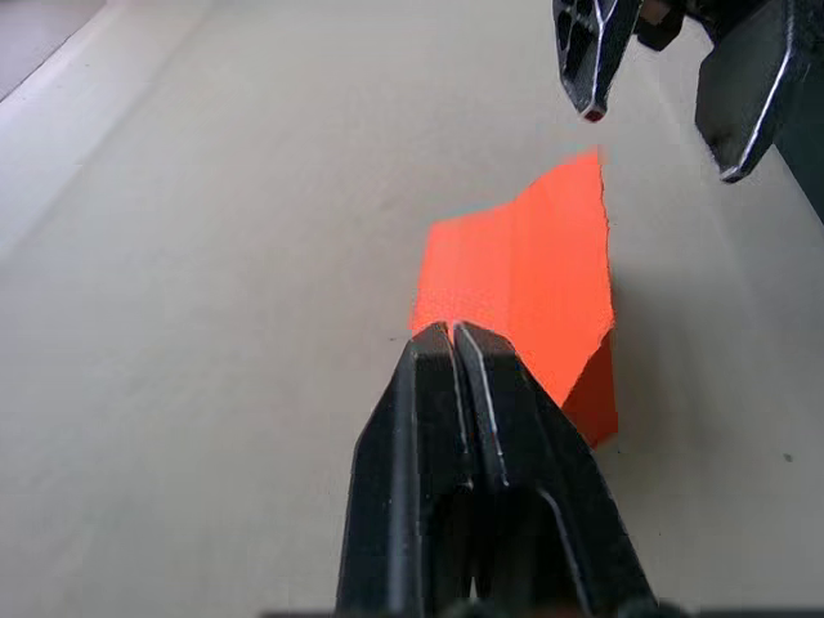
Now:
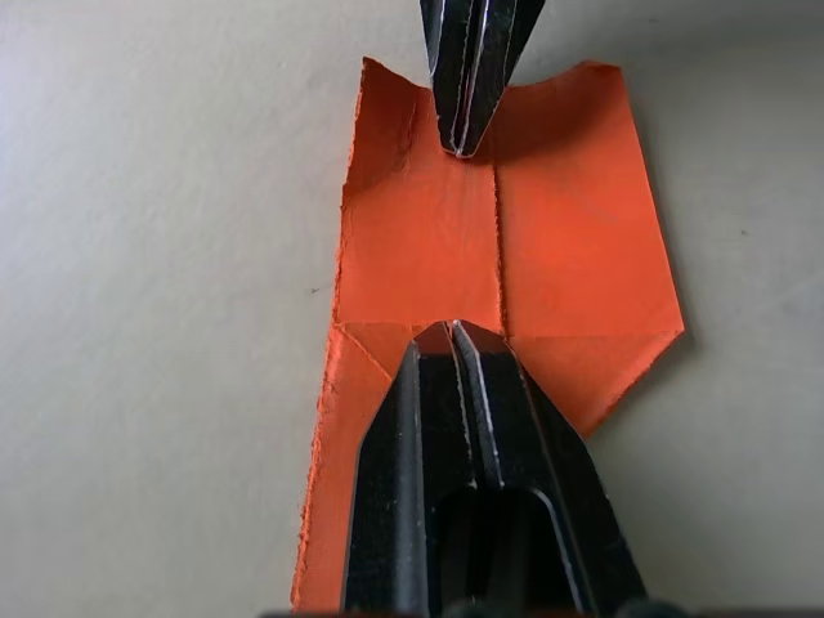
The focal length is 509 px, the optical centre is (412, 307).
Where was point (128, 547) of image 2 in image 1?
[243, 489]
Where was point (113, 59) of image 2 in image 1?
[243, 160]
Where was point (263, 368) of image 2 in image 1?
[343, 393]
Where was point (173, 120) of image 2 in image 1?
[287, 215]
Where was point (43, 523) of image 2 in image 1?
[182, 465]
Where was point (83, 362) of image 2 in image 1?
[214, 365]
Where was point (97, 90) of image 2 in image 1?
[230, 179]
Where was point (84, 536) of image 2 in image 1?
[211, 478]
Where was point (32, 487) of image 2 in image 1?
[175, 441]
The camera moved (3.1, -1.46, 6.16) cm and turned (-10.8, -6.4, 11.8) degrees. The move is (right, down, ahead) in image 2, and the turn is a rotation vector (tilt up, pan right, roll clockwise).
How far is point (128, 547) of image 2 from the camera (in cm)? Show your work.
Same point in image 1: (243, 489)
Lens distortion: small
Without the rotation = (243, 489) rotated by (10.8, 6.4, -11.8) degrees = (339, 406)
Disparity in x = 339 - 128 = 211 px
Pixels from centre = 339 - 412 = -73 px
Depth = (focal length · move right - pixels from centre · move ahead) / disparity = (509 · 3.1 - (-73) · 6.16) / 211 = (1577.9 - (-449.68)) / 211 = 2027.58 / 211 = 9.6 cm
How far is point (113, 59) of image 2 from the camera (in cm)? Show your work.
Same point in image 1: (243, 160)
Lens distortion: small
Without the rotation = (243, 160) rotated by (10.8, 6.4, -11.8) degrees = (258, 91)
Disparity in x = 258 - 113 = 145 px
Pixels from centre = 258 - 412 = -154 px
Depth = (focal length · move right - pixels from centre · move ahead) / disparity = (509 · 3.1 - (-154) · 6.16) / 145 = (1577.9 - (-948.64)) / 145 = 2526.54 / 145 = 17.4 cm
